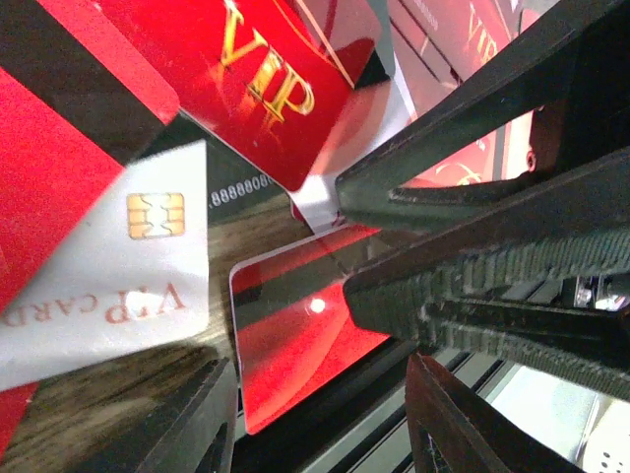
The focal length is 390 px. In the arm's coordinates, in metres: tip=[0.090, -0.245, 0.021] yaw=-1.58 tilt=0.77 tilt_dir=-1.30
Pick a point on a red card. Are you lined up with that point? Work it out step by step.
Red card: at (246, 68)
Spot straight below the gripper: (277, 353)
Error right in the picture ≈ -0.008 m
Error up in the picture ≈ 0.072 m
Picture right, in the arm's axes = (cos(yaw), sin(yaw)) = (cos(-1.58), sin(-1.58)) = (-0.009, -1.000)
Picture up, in the arm's axes = (-sin(yaw), cos(yaw)) = (1.000, -0.009)
Move = error right * picture right + error up * picture up = -0.008 * (-0.009, -1.000) + 0.072 * (1.000, -0.009) = (0.072, 0.007) m
New position = tip + move = (0.090, -0.245) + (0.072, 0.007) = (0.162, -0.238) m
Length of the move = sqrt(0.072^2 + 0.007^2) = 0.072 m
Lined up (within 0.02 m)? 0.072 >= 0.02, so no
